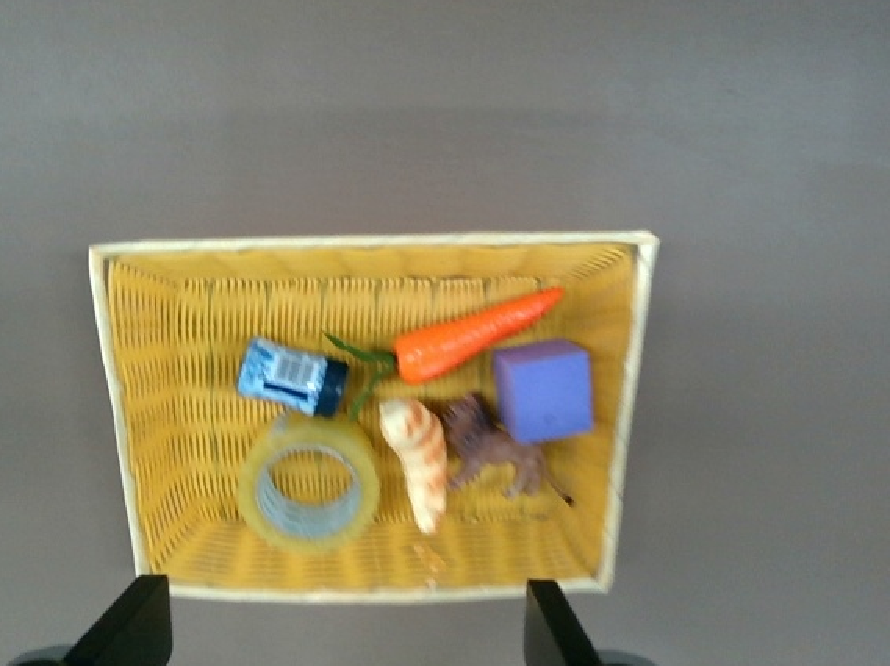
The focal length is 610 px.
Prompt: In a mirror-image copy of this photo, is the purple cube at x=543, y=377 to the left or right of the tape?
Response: left

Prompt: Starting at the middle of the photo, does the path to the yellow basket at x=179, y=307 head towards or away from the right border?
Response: away from

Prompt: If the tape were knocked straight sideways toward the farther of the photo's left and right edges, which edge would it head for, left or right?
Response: right

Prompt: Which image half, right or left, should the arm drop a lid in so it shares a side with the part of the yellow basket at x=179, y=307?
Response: left

